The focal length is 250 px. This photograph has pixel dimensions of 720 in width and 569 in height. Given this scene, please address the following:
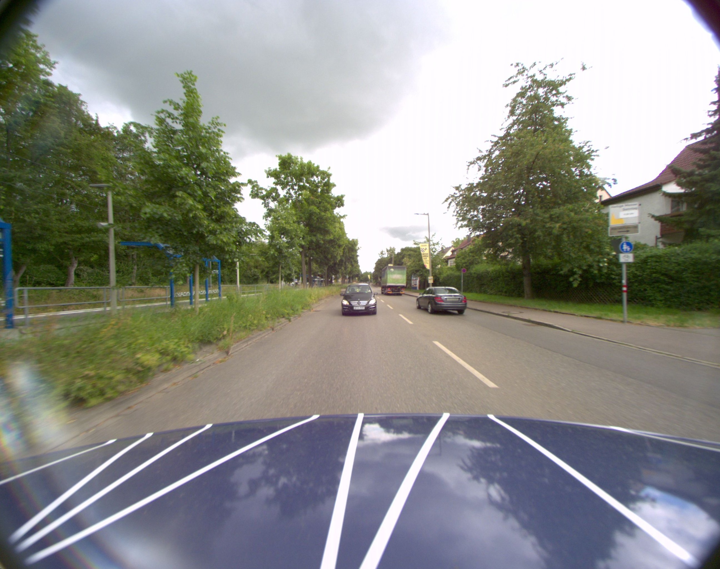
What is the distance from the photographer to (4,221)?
14.5m

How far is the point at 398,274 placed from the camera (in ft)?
107

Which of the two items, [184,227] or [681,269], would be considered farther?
[681,269]

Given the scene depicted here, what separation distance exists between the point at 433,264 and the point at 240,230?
121ft

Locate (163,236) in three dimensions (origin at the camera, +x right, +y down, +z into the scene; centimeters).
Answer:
(-535, -138, 684)

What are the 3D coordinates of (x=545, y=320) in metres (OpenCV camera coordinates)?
(7.62, 1.39, 10.49)

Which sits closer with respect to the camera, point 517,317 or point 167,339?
point 167,339

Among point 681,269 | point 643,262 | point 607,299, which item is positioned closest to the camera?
point 681,269

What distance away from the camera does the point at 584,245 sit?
1266 centimetres

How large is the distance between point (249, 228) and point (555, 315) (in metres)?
13.6

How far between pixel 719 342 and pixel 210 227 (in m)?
14.0

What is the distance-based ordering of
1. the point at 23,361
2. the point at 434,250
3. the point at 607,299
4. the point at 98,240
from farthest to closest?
the point at 434,250 > the point at 98,240 > the point at 607,299 > the point at 23,361

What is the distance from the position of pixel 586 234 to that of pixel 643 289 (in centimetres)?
336

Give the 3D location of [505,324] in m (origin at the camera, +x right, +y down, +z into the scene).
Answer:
(5.94, 1.51, 10.39)

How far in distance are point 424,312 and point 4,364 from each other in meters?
13.9

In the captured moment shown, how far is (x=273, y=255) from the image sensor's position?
15.2 m

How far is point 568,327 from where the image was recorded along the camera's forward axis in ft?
30.2

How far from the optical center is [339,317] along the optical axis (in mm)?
12690

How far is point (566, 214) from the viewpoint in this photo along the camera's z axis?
1225 cm

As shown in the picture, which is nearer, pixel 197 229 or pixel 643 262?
pixel 197 229

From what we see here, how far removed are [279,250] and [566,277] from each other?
1814cm

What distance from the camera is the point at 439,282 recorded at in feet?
134

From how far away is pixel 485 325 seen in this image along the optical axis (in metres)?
10.2
